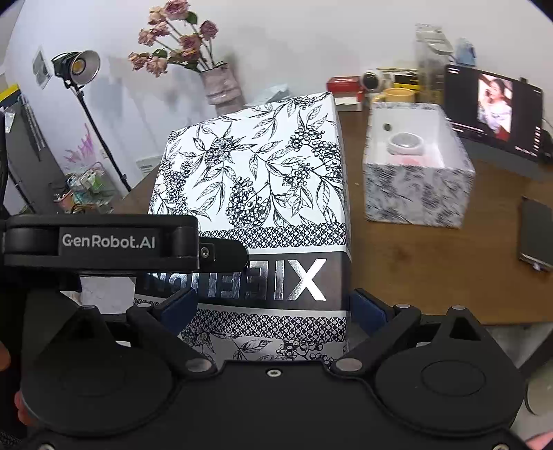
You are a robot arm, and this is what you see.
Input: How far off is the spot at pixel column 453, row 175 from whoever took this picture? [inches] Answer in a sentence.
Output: The camera sees the spot at pixel column 453, row 175 at a depth of 10.4 inches.
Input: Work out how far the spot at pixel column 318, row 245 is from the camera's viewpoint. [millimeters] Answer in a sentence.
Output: From where the picture was taken, the spot at pixel column 318, row 245 is about 128 millimeters away.
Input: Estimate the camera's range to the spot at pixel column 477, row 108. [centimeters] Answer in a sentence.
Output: The spot at pixel column 477, row 108 sits 42.5 centimeters from the camera.
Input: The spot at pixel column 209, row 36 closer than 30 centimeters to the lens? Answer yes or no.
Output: No.
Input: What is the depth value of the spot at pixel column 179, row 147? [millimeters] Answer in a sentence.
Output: The estimated depth of the spot at pixel column 179, row 147 from the camera is 190 millimeters.
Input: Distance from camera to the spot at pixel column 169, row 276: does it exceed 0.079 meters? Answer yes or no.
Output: Yes.
